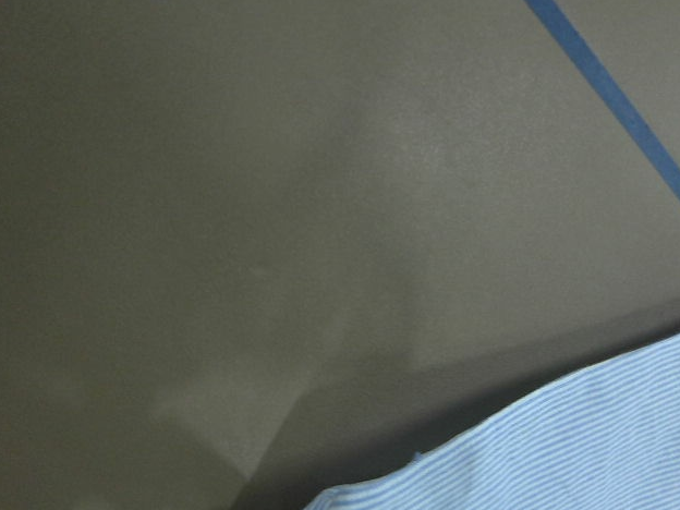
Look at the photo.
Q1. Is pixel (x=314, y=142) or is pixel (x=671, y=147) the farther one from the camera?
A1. Pixel (x=671, y=147).

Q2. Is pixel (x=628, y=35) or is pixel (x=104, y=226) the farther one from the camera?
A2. Pixel (x=628, y=35).

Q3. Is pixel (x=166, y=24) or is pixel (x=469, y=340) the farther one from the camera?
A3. Pixel (x=469, y=340).

